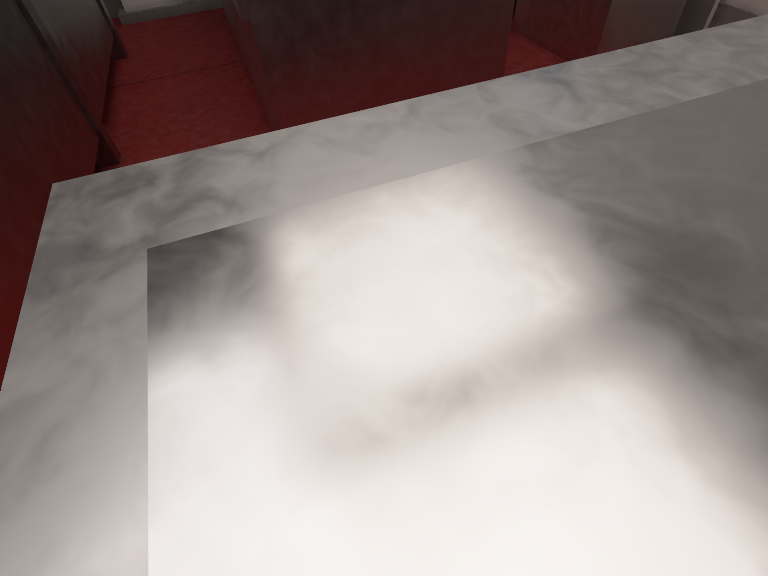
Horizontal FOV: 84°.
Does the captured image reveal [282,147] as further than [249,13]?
No

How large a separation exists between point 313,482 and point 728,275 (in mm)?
266

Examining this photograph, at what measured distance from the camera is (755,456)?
0.19 meters

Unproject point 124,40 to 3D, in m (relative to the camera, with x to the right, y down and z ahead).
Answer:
(-1.692, -1.614, 2.789)

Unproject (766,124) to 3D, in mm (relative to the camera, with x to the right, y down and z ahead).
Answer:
(324, -139, 363)

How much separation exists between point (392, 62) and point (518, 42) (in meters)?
1.29

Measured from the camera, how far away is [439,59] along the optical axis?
1.54 m

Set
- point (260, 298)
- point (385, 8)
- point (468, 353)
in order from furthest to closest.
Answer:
point (385, 8), point (260, 298), point (468, 353)

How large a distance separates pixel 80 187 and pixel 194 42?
2.80 metres

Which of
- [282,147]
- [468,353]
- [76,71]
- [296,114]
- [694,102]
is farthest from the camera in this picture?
[76,71]

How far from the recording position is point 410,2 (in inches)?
54.10

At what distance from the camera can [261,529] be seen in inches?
7.20

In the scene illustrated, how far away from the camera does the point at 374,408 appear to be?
21.6cm

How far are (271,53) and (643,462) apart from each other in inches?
58.18

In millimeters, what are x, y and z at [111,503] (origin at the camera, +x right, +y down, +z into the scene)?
(-154, 122, 241)

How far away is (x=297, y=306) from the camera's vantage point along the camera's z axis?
0.26 m

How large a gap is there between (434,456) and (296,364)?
8.8cm

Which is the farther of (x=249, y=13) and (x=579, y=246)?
(x=249, y=13)

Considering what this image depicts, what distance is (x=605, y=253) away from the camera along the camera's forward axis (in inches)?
10.87

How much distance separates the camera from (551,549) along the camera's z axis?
0.17 metres

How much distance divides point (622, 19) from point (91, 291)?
237.9cm

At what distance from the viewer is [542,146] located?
36.1 centimetres

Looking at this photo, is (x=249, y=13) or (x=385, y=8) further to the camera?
(x=385, y=8)
